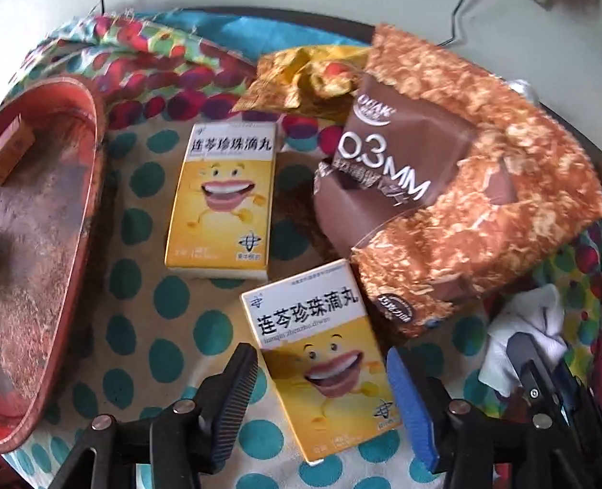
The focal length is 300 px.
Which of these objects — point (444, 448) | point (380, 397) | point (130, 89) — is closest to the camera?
point (444, 448)

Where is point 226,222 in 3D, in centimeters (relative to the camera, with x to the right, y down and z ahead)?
(-3.6, -1.1, 13.8)

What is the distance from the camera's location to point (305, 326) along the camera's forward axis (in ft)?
0.40

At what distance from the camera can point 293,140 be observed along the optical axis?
19.0 centimetres

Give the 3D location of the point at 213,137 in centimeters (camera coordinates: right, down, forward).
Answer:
(-5.0, -6.1, 15.3)

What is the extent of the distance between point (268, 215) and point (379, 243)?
5.5 centimetres

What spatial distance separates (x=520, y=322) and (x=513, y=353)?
0.02 m

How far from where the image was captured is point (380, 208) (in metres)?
0.12

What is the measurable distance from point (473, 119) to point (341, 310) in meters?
0.10

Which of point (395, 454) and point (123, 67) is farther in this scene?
point (123, 67)

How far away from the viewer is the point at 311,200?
0.574 ft

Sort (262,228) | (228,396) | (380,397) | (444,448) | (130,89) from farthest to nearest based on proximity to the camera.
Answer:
(130,89), (262,228), (380,397), (228,396), (444,448)

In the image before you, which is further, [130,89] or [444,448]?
[130,89]

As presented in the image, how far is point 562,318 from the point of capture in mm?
123

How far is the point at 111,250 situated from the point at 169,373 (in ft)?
0.28

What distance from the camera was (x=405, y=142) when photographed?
11.1 cm

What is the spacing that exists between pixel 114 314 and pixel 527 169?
21.5 centimetres

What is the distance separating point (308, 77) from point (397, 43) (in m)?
0.07

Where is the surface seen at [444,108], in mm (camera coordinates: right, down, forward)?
(54, -54, 96)

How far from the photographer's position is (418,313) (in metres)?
0.12

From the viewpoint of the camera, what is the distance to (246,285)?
0.16 m

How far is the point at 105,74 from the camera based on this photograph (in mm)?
206

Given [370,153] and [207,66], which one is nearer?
[370,153]
